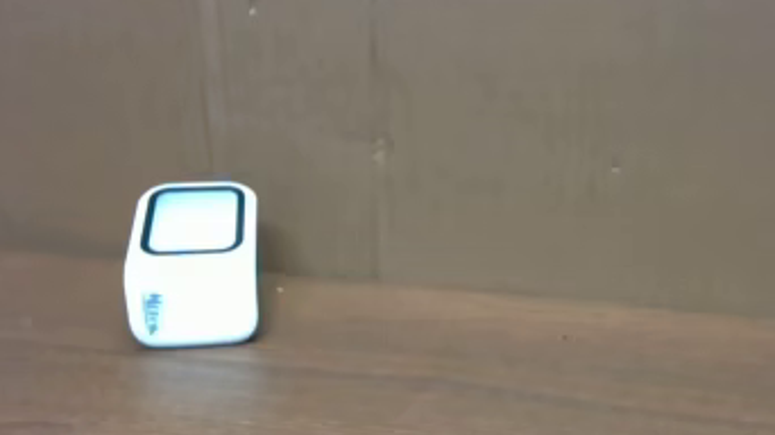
(1) How much jaw opening does the small white scanner at pixel [191, 302] require? No need to be exact. Tell me briefly.
Solution: It's about 88 mm across.
(2) Say the depth of the small white scanner at pixel [191, 302]. No need to be exact. Tell me briefly.
Solution: It's about 514 mm away.
